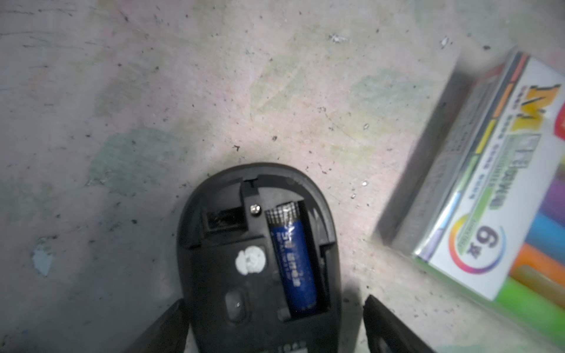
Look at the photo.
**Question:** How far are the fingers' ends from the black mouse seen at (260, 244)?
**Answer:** Measured at the fingertips, my distance to the black mouse seen at (260, 244) is 3.6 cm.

